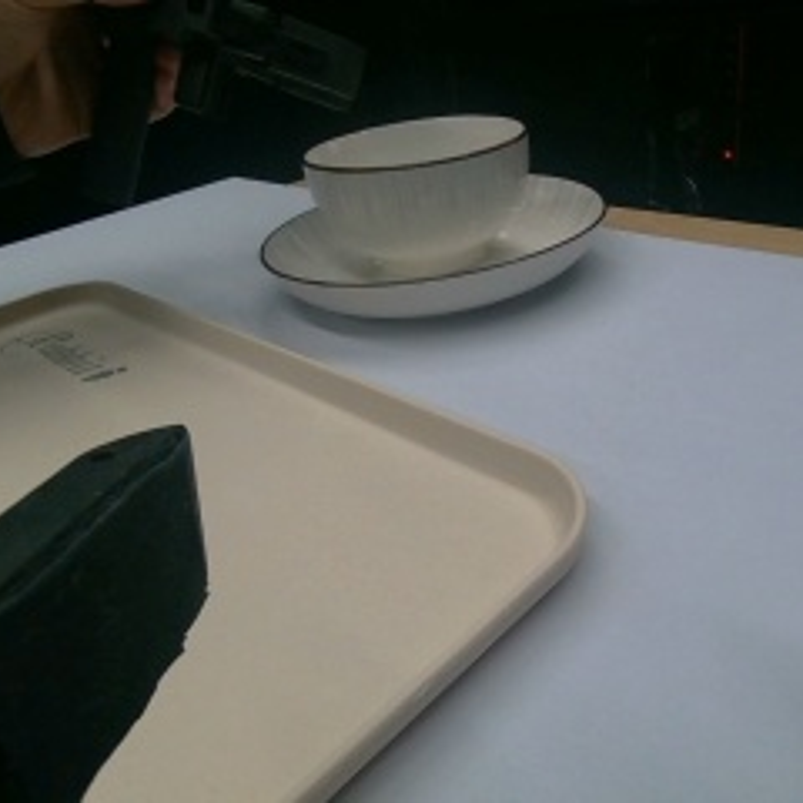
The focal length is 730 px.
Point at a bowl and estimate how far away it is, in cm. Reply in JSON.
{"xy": [419, 179], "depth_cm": 32.2}
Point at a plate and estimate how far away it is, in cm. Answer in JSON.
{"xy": [336, 292], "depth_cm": 32.4}
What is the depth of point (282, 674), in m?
0.175
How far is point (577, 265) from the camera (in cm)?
38.9
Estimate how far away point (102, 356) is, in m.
0.351
